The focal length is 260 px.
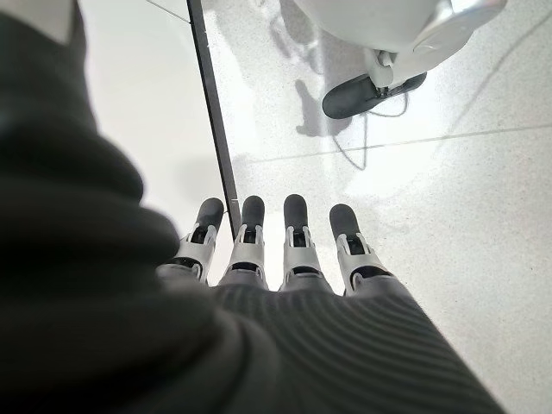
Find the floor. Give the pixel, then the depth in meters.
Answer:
(448, 172), 0.506 meters

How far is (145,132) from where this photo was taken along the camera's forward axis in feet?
1.314

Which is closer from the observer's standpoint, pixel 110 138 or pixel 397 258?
pixel 110 138

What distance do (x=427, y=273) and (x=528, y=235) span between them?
0.190 meters

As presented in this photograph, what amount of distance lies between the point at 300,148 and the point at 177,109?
0.884 feet

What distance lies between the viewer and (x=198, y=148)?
507mm

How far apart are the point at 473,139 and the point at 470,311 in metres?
0.369

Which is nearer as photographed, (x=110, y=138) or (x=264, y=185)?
(x=110, y=138)

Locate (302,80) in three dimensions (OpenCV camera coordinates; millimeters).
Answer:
(101, -268, 535)

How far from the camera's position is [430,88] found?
1.570 feet

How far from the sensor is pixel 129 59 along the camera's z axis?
38.0cm

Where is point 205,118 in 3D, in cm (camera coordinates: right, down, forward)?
(-9.9, -18.8, 53.2)

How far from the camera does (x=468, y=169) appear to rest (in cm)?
49.2

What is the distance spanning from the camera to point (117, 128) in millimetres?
359

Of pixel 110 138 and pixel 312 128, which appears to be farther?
pixel 312 128

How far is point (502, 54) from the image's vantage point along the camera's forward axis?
42.5 cm

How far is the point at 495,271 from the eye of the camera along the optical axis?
519 mm

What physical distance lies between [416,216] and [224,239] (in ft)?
1.365
